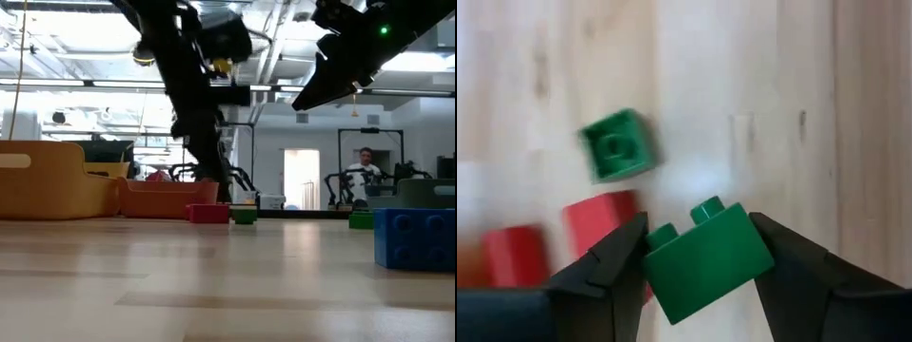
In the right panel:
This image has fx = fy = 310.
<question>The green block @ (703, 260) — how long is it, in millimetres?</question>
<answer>31 mm</answer>
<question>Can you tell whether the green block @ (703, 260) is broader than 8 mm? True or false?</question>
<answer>true</answer>
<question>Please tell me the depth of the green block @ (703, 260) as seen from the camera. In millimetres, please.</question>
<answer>80 mm</answer>
